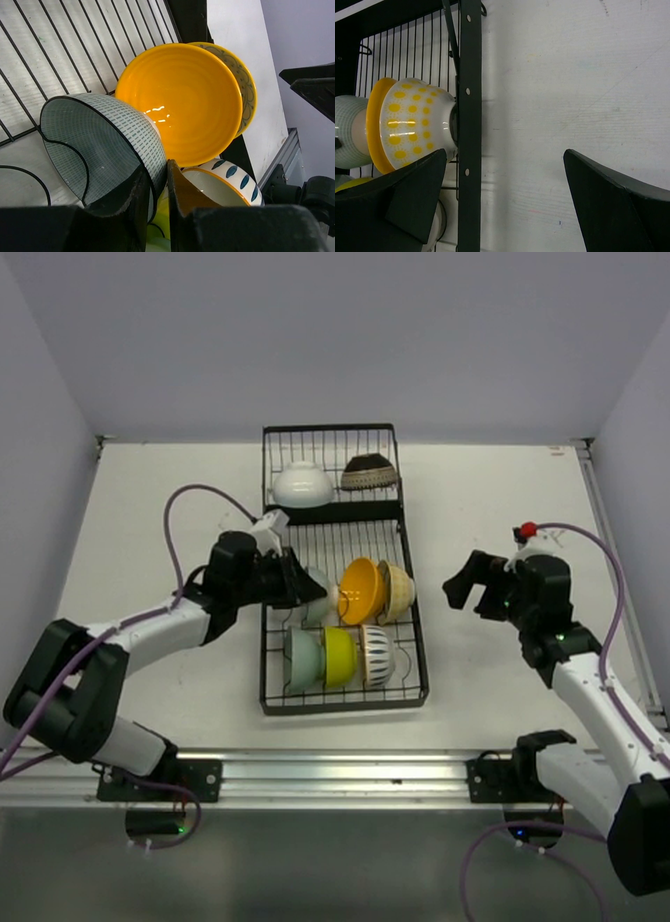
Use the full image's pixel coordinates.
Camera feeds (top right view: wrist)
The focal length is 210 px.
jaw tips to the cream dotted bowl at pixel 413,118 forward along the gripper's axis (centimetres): 5.6
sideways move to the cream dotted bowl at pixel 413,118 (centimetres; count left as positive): 9.1
